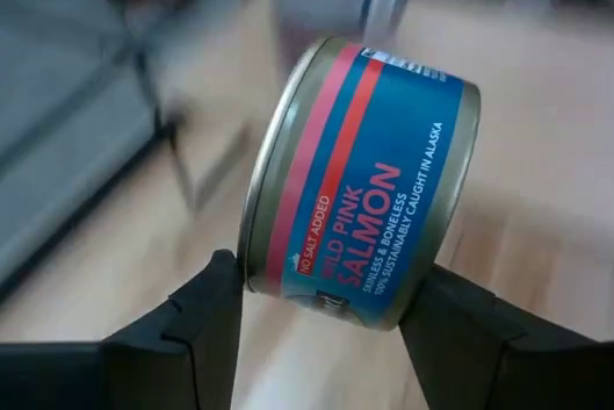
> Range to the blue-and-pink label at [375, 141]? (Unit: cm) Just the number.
8
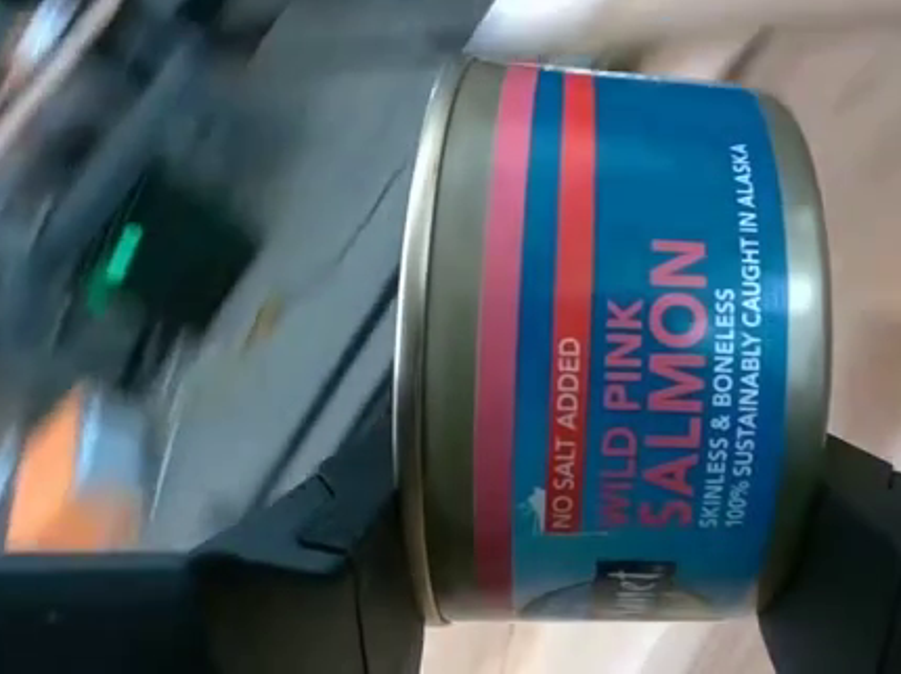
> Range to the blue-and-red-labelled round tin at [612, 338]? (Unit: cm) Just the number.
7
